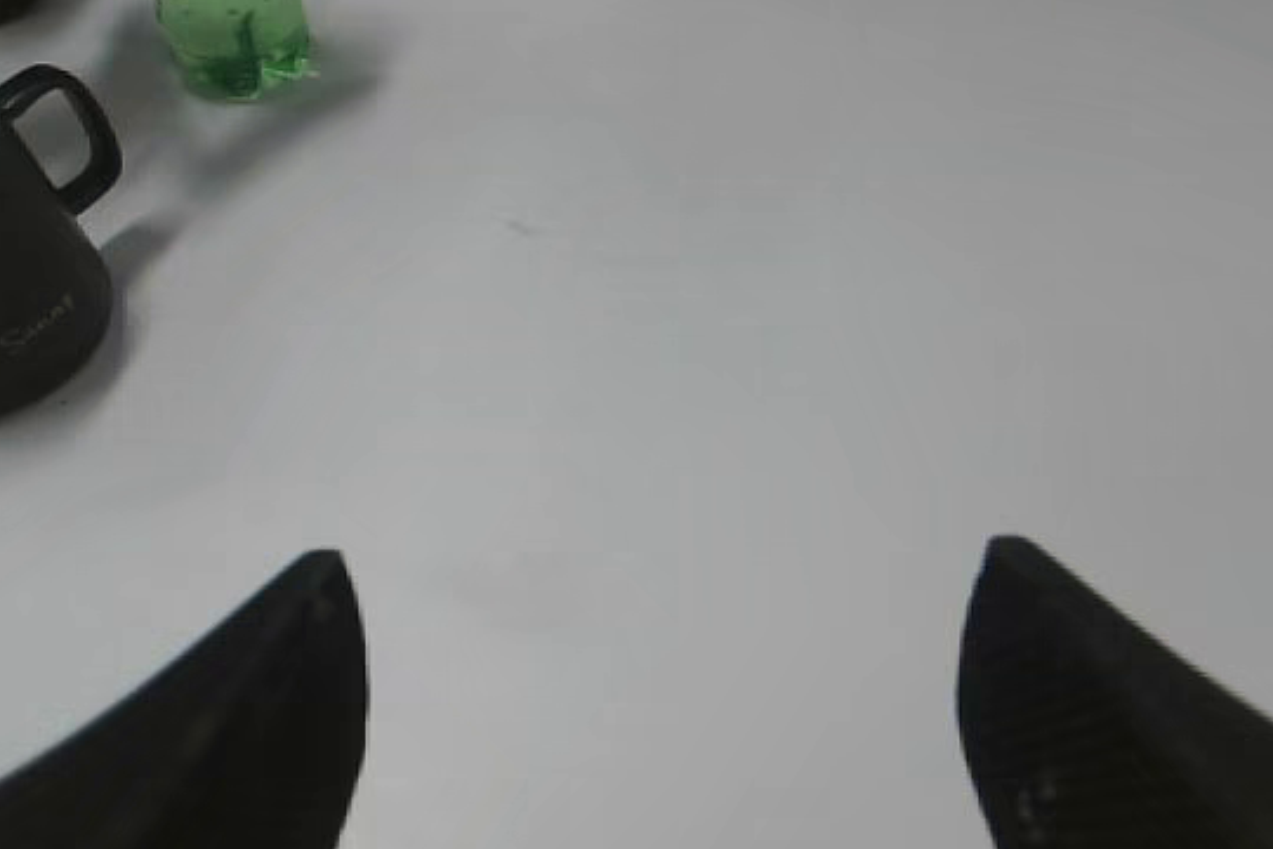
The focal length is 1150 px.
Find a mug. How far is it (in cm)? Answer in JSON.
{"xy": [5, 272], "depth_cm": 36.7}
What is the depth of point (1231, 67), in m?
0.525
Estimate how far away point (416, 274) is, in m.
0.440
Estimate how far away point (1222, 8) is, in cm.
55.4
